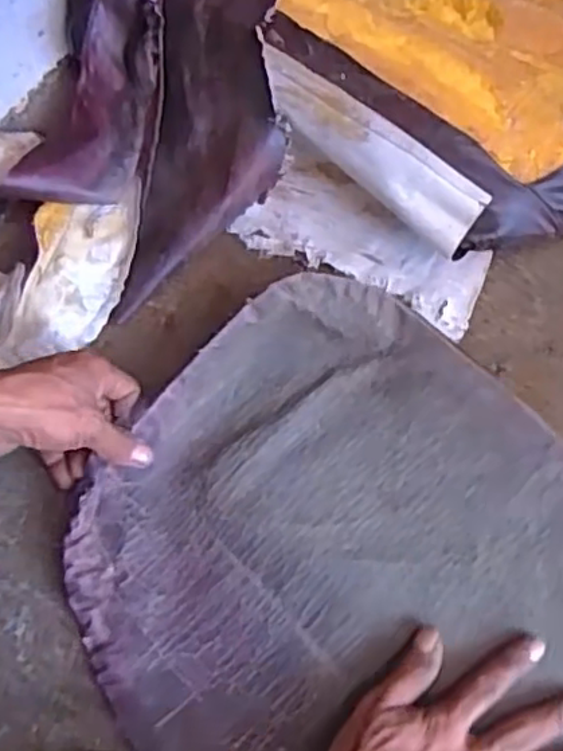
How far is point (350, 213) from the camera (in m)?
0.570
